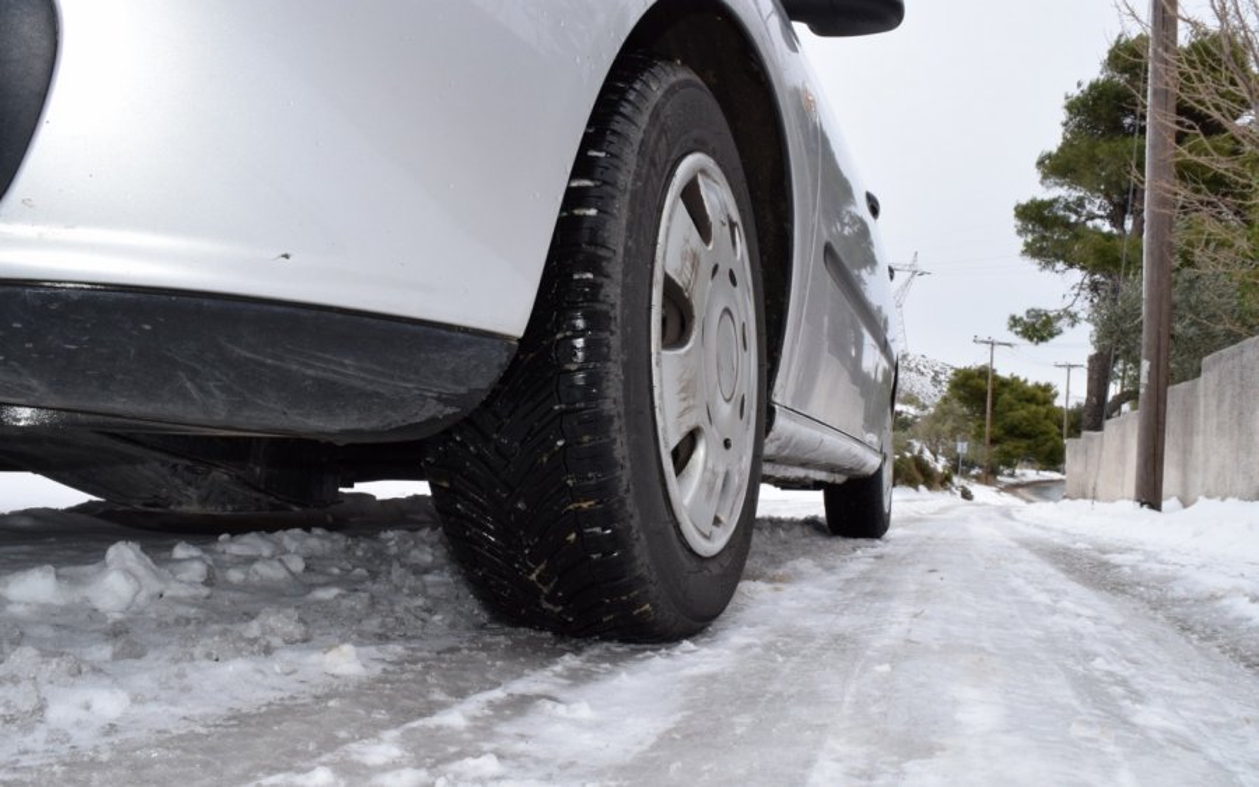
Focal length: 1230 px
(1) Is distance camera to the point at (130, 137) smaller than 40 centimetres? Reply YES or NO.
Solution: NO
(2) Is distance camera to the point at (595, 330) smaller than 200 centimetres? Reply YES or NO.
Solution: YES
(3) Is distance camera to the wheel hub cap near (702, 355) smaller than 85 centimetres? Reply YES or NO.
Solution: NO
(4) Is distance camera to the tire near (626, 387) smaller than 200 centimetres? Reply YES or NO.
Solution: YES
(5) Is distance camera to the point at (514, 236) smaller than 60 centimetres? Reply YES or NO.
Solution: NO
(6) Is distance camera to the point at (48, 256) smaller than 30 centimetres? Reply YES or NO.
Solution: NO
